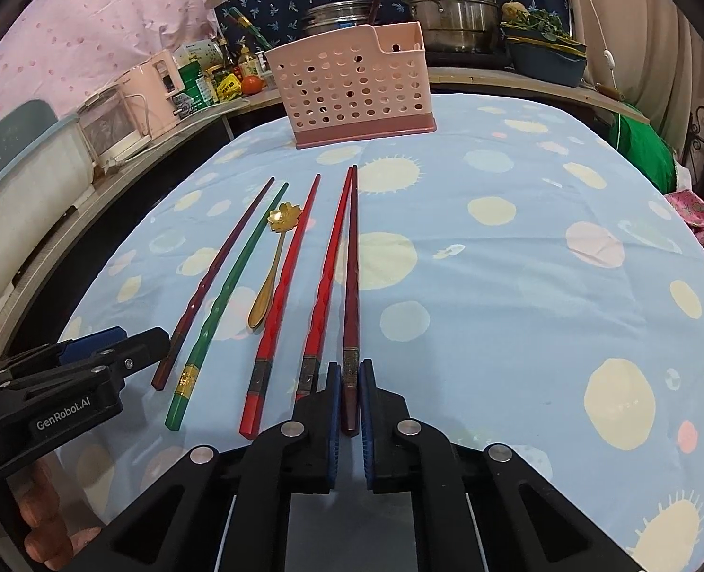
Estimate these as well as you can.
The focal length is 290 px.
**Question:** the spot at pixel (213, 128) or the dark maroon lacquered chopstick at (351, 312) nearer to camera
**Answer:** The dark maroon lacquered chopstick at (351, 312)

**Question:** delta depth the spot at pixel (196, 149) vs the spot at pixel (245, 307) (m)?
**Answer:** 0.434 meters

**Question:** Camera-to-spot at pixel (573, 413) range (m)?
**Answer:** 0.089 meters

**Question:** Looking at this photo, what's the depth of the spot at pixel (528, 498) (m)?
**Answer:** 0.045 meters

**Question:** Are the camera and the spot at pixel (332, 218) less than 0.51 meters apart? (Y/N)
**Answer:** Y

**Question:** Camera-to-spot at pixel (154, 138) range (m)?
**Answer:** 0.595 meters

